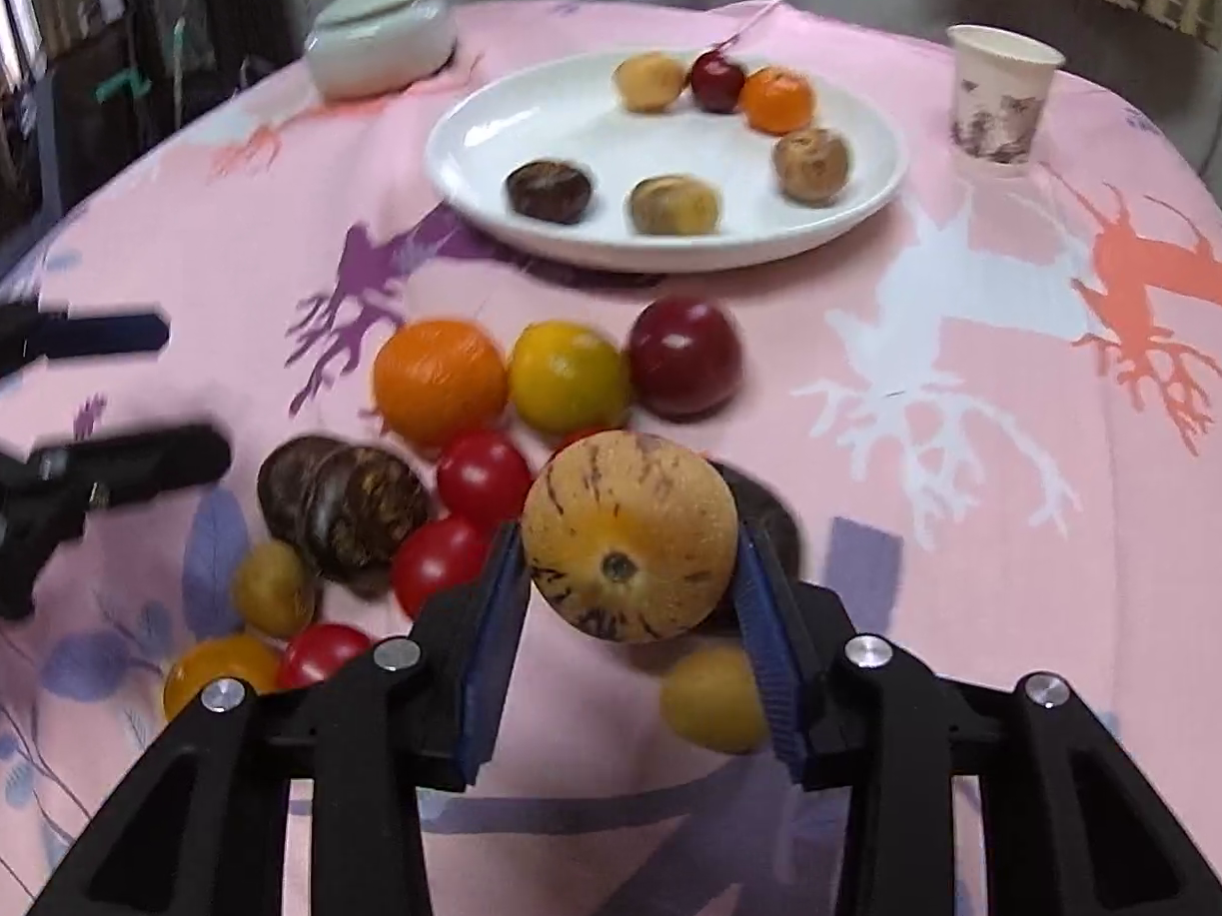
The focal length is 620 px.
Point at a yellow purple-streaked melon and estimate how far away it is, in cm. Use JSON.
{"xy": [631, 536], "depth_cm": 10.2}
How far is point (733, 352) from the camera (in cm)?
19.8
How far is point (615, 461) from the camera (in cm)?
10.8
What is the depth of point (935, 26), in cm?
79.3
